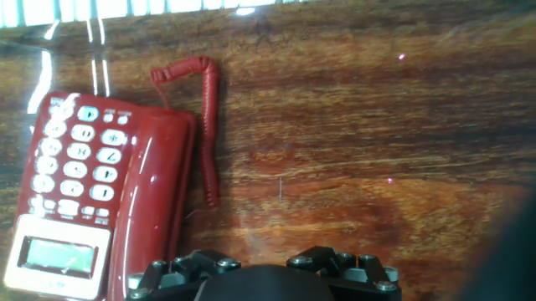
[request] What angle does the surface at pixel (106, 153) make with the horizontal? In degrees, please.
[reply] About 15 degrees.
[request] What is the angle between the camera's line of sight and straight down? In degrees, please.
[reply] About 6 degrees.
